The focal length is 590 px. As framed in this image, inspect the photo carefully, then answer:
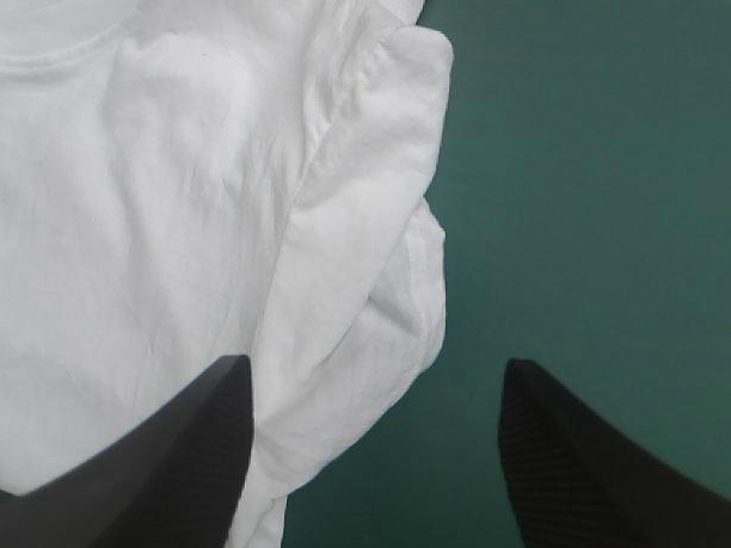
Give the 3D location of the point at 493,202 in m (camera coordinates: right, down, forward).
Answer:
(0.058, -0.033, 0.267)

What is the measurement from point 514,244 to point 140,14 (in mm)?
197

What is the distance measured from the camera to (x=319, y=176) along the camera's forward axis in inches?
10.02

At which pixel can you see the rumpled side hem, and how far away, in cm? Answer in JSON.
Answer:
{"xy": [372, 250], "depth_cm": 25.0}

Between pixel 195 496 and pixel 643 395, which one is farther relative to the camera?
pixel 643 395

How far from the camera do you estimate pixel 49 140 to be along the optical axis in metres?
0.265

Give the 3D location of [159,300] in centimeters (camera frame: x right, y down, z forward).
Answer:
(-9.2, 1.2, 26.7)

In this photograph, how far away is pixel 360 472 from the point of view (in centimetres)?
27.3

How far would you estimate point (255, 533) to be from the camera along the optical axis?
26.1cm

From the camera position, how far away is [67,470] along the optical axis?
26.9cm

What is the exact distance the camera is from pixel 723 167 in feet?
0.870

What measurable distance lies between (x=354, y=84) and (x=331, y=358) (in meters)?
0.120

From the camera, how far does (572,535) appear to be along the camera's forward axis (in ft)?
0.283

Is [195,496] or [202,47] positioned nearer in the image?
[195,496]

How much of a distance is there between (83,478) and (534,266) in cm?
22.4

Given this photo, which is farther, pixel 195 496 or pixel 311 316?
pixel 311 316

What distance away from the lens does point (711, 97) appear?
0.865ft

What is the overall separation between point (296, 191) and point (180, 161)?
0.056 m
